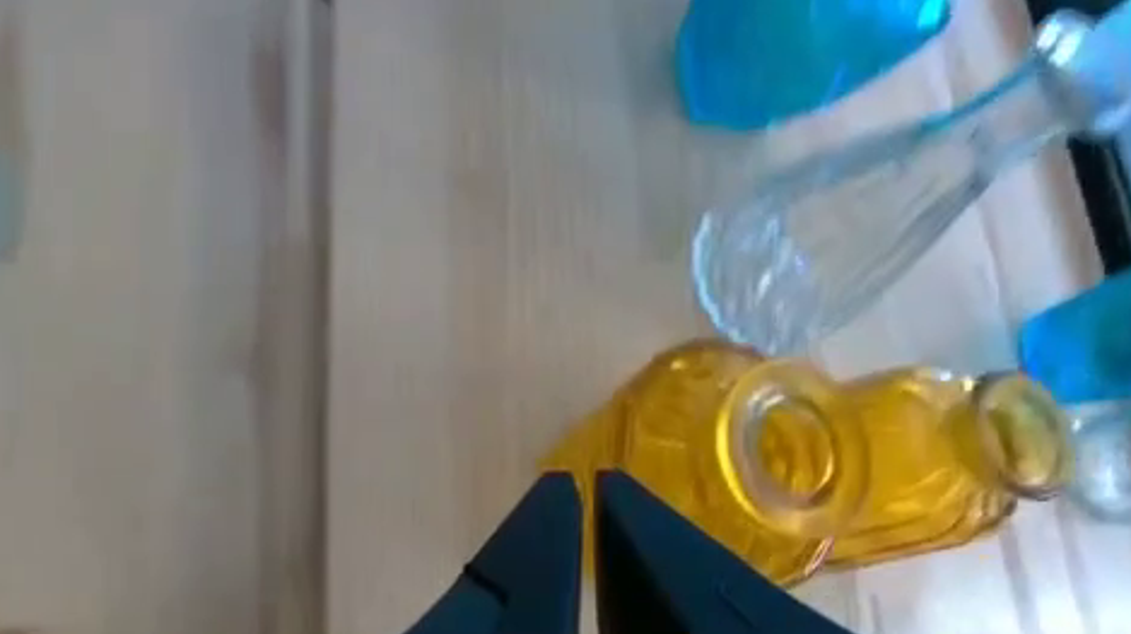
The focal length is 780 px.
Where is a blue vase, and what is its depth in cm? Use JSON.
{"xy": [816, 8], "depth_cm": 27.7}
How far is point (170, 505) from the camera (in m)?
0.27
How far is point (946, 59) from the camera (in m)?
0.50
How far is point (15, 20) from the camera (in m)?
0.30
